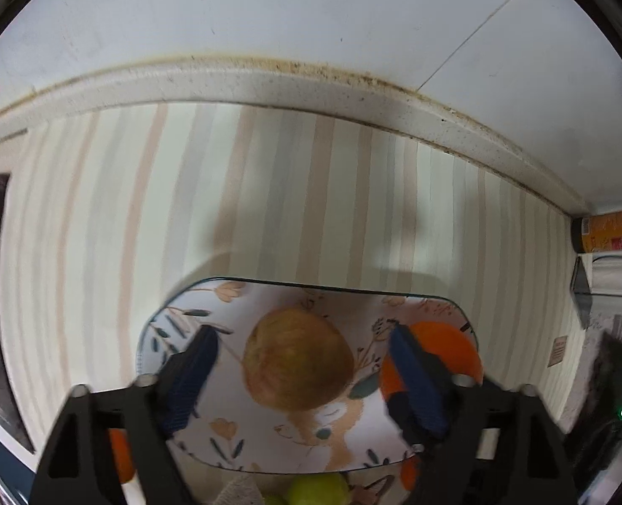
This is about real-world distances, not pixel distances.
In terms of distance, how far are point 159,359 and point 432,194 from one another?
263mm

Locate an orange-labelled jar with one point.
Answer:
(604, 234)

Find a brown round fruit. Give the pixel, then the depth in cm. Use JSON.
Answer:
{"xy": [299, 360], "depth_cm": 12.0}

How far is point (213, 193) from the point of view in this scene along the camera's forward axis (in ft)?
0.598

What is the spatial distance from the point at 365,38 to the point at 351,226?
141 millimetres

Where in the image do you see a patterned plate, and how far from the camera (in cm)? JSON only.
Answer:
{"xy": [200, 307], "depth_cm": 16.1}

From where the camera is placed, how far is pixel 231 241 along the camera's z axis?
18.3 centimetres

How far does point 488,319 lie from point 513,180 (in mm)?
177

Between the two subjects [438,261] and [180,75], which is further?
[438,261]

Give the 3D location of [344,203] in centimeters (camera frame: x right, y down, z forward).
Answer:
(2.6, -3.8, 20.0)

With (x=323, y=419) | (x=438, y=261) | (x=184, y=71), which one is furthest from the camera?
(x=438, y=261)

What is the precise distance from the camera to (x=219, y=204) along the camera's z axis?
0.183 meters

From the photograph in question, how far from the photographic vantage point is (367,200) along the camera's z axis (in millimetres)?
203

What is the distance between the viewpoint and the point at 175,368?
77 millimetres

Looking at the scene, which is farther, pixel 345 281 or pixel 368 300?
pixel 345 281

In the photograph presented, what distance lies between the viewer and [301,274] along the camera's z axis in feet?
0.629

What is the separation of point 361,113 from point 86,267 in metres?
0.270

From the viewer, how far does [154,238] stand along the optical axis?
0.565 feet

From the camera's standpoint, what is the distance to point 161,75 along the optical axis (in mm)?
140

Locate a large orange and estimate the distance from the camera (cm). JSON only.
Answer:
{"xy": [443, 345], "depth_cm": 14.0}

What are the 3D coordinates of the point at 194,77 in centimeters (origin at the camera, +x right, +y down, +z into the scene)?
(-8.7, -13.4, 14.9)
